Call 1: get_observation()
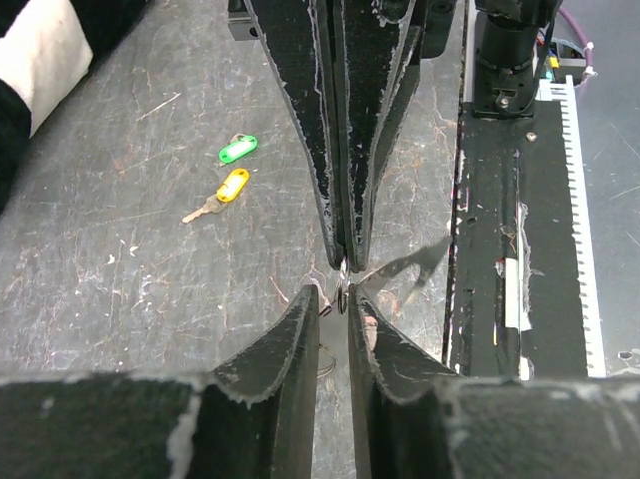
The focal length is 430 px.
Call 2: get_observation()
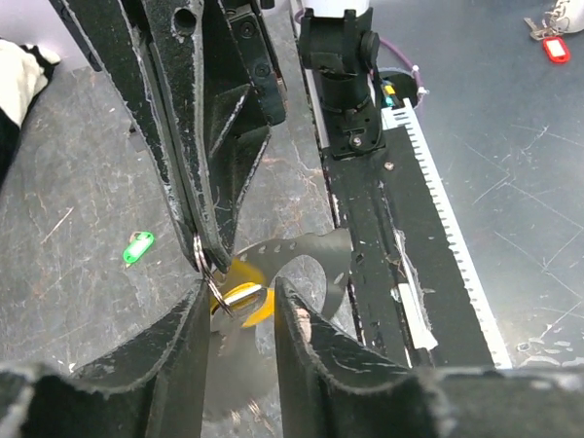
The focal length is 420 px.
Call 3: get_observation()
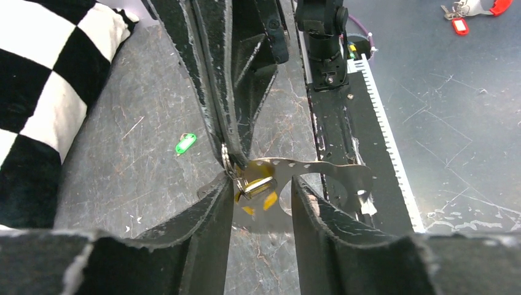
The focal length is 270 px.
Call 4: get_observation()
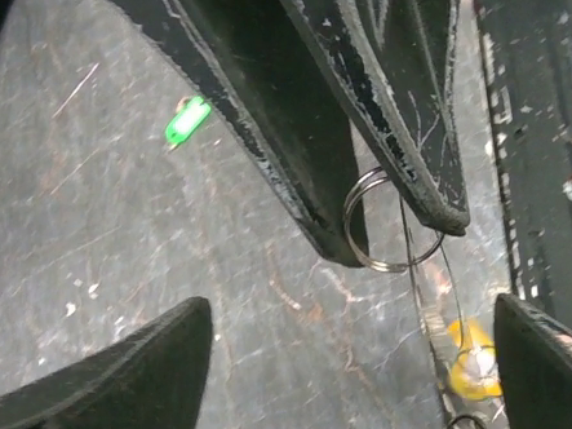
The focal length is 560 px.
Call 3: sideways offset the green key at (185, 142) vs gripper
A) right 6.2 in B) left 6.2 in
B
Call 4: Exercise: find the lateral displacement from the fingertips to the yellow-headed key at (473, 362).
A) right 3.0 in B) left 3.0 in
A
